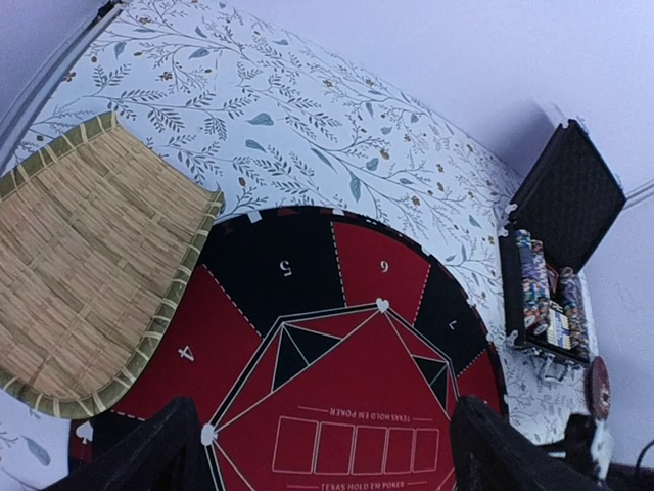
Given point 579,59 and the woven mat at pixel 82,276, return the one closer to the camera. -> the woven mat at pixel 82,276
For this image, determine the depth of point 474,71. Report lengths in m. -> roughly 0.491 meters
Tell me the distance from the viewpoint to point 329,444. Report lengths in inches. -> roughly 10.2 inches
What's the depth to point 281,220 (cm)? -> roughly 32.1 centimeters
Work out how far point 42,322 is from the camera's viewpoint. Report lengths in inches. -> roughly 7.1 inches
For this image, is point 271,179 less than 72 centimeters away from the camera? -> yes
